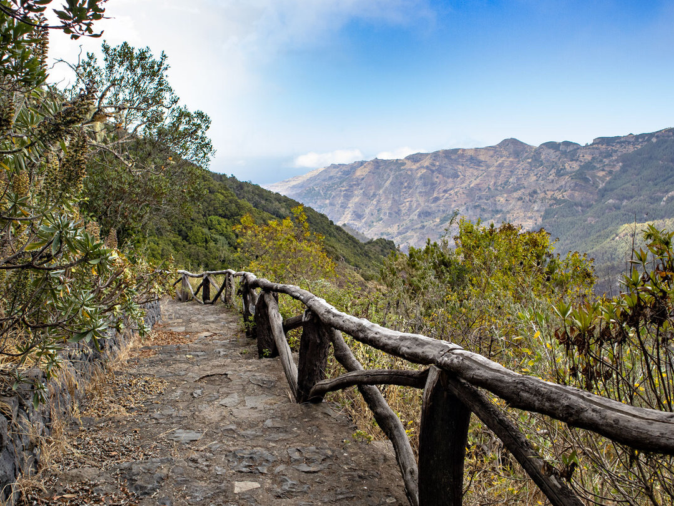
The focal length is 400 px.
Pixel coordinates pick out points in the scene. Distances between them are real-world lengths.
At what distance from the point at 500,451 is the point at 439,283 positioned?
572cm

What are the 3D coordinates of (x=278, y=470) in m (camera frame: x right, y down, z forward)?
(-0.41, 1.51, 2.80)

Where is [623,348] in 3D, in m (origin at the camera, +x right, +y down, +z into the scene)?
(1.64, 0.55, 2.30)

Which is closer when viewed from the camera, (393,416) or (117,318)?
(393,416)

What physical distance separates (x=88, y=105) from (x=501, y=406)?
338 cm

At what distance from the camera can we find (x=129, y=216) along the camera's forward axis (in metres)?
10.3

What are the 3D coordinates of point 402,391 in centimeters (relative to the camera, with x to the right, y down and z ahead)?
(63, 134, 389)

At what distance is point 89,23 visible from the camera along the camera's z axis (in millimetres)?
1536

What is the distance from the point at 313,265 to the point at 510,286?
220 inches

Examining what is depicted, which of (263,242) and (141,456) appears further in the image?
(263,242)

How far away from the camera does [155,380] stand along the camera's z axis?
14.4 ft

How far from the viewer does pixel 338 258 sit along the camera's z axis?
3206 centimetres

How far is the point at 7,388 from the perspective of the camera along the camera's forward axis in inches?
99.6

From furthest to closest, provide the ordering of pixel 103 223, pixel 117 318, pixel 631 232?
1. pixel 103 223
2. pixel 117 318
3. pixel 631 232

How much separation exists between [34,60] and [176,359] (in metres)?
4.35

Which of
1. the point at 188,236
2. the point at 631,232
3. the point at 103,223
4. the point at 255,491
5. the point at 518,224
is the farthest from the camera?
the point at 188,236

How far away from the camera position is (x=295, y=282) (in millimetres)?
8912

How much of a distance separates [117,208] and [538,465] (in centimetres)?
1096

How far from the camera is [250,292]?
6501 millimetres

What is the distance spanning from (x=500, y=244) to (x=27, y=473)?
31.7ft

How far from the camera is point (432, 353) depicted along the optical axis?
2.09 meters

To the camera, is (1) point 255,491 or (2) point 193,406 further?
(2) point 193,406

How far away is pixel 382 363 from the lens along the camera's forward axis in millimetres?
4149
